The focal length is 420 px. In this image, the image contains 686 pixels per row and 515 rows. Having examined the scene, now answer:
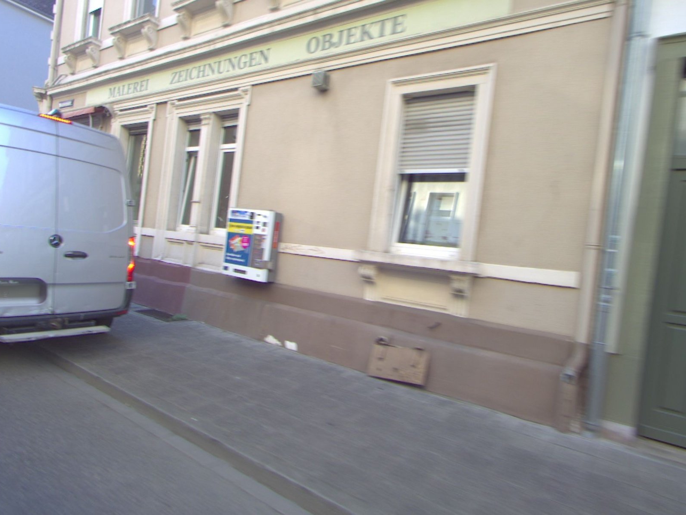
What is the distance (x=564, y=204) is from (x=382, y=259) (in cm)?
206

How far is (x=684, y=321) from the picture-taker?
3.75 m

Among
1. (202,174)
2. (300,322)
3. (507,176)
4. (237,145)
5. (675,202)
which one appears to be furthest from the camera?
(202,174)

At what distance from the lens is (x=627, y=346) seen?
378cm

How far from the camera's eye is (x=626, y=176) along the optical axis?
3.77 m

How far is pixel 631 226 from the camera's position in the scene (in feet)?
12.7

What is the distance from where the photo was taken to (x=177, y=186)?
27.8 ft

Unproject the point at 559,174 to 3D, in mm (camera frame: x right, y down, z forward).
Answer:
(2197, -812, 4272)

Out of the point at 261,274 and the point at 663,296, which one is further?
the point at 261,274

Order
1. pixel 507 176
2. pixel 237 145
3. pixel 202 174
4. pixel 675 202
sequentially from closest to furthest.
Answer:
pixel 675 202 < pixel 507 176 < pixel 237 145 < pixel 202 174

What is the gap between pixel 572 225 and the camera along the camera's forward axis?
4.17 meters

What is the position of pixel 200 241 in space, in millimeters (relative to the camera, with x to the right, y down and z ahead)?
(-2573, -274, 7706)

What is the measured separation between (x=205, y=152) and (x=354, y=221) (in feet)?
11.8

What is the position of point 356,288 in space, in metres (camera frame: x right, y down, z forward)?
(0.18, 0.40, 5.62)

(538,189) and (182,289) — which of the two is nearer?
(538,189)

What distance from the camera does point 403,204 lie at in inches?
220

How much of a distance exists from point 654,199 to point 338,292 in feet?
11.9

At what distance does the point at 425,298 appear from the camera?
16.8ft

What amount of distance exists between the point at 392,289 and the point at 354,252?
2.17 feet

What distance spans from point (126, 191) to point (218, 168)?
2676 millimetres

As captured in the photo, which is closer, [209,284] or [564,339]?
[564,339]

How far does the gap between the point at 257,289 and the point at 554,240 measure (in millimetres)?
4250

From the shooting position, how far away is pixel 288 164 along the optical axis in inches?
256
